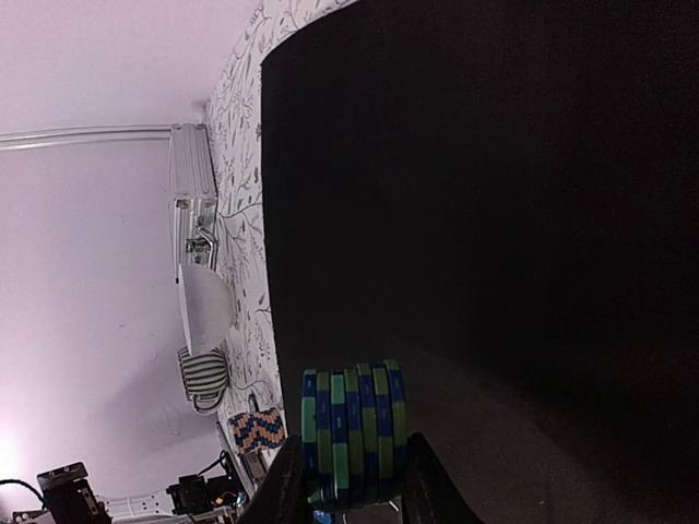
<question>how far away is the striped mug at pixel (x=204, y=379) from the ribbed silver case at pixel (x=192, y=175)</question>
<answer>~12.4 in</answer>
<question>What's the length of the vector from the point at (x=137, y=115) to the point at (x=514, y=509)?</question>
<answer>I get 32.0 in.</answer>
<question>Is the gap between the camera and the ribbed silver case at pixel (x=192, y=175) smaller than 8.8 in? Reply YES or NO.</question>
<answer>NO.</answer>
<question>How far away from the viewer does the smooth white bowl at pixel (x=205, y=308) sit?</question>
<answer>Estimated at 15.9 in.</answer>
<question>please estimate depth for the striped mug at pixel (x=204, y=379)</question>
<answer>Roughly 21.0 in from the viewpoint.</answer>
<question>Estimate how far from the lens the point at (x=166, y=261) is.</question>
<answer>It's roughly 31.2 in from the lens.</answer>
